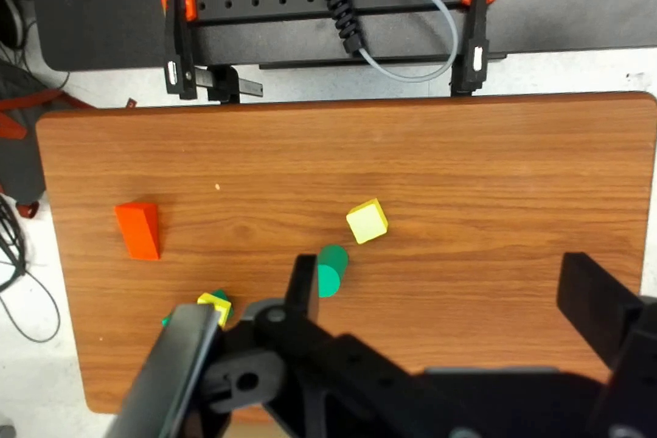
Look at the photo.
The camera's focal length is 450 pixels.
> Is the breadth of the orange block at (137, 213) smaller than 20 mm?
no
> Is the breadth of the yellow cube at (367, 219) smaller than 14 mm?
no
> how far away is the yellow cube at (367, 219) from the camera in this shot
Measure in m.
roughly 0.405 m
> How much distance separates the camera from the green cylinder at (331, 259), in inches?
roughly 15.9 in
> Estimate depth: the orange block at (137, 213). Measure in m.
roughly 0.436 m
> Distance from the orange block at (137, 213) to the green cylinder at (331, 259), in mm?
roughly 200 mm
